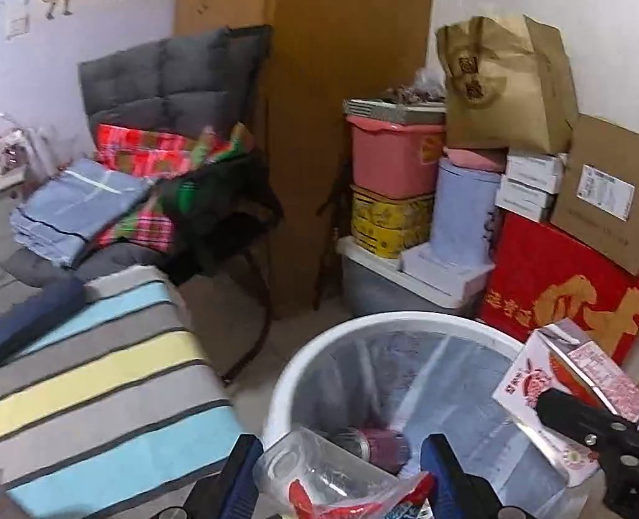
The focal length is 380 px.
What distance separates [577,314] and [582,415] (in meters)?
0.750

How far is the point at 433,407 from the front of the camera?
0.355 m

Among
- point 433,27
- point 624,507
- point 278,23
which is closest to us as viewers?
point 624,507

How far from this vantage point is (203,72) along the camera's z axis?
671 mm

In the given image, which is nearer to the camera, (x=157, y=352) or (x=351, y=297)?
(x=157, y=352)

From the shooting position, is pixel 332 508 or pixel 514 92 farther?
pixel 514 92

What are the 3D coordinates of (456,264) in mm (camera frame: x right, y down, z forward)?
(346, 3, 934)

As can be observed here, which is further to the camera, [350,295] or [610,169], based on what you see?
[350,295]

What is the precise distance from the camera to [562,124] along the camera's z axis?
654 millimetres

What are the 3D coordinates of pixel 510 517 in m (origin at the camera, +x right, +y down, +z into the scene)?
(0.041, 0.053, 0.060)

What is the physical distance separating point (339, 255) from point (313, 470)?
3.556 ft

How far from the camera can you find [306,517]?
83 millimetres

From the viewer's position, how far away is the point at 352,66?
949 mm

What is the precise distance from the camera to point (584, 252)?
0.666 meters

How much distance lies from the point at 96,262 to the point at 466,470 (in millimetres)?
604

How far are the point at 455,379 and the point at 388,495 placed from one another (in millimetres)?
292

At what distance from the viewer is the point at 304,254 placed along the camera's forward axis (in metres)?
1.143

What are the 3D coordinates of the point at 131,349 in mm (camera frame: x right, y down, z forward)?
(-168, 72, 305)

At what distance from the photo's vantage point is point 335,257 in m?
1.187

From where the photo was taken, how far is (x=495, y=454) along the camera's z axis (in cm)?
30.5

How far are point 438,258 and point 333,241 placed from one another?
336 millimetres

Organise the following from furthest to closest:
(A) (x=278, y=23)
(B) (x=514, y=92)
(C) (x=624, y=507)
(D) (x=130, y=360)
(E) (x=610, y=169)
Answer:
(A) (x=278, y=23)
(B) (x=514, y=92)
(E) (x=610, y=169)
(D) (x=130, y=360)
(C) (x=624, y=507)

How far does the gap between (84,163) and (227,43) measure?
0.447 m
